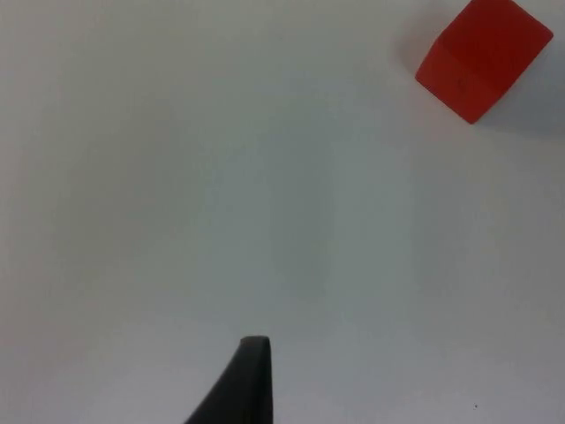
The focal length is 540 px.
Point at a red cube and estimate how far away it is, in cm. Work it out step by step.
Pixel: (481, 53)
Endpoints: (449, 26), (514, 81)
Span in the image = √((514 − 449)² + (81 − 26)²) = 85 px
Actual span ≈ 4.6 cm
Distance = focal length × actual span / span in the image = 540 × 4.6 / 85 = 29.2 cm
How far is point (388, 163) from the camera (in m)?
0.339
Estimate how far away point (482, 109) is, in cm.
31.6
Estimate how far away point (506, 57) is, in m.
0.296
